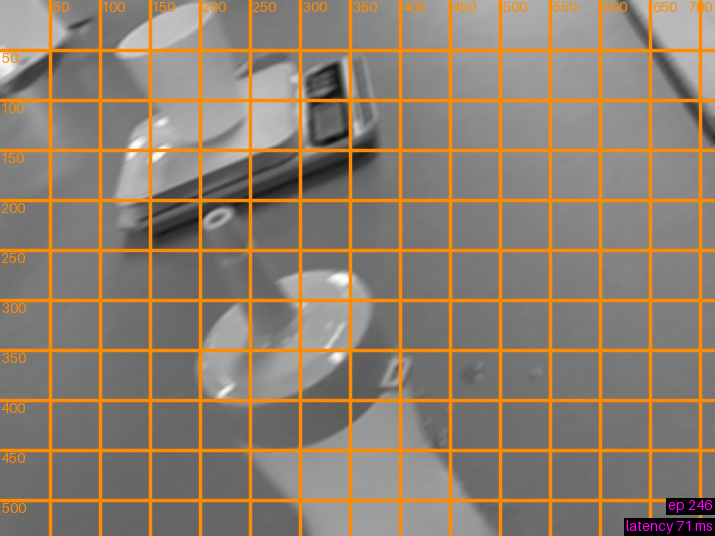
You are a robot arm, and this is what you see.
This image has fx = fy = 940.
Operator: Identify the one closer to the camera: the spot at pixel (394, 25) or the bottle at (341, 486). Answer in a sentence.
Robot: Pretty sure it's the bottle at (341, 486).
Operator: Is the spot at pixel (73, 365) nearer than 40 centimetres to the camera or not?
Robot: Nope.
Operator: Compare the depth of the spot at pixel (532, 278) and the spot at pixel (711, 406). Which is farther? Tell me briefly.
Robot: The spot at pixel (532, 278), by depth.
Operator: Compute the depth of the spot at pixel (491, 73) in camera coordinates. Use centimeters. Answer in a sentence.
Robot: I'd say 68.6 centimetres.
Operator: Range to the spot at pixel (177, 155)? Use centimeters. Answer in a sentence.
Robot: The camera is 68.9 centimetres from the spot at pixel (177, 155).
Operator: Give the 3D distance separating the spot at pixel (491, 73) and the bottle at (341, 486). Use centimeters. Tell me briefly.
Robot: approx 48.2 centimetres
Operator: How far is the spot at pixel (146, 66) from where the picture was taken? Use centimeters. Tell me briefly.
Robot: Approximately 63.7 centimetres.
